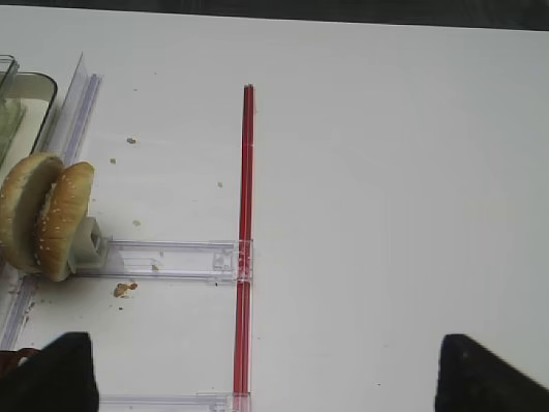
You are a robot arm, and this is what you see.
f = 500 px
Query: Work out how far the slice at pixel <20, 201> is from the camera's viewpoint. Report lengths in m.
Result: About 0.326 m.
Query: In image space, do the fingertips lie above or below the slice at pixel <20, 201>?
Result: Below.
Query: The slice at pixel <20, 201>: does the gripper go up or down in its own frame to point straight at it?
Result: Down.
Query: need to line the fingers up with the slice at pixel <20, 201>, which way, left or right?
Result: Left.
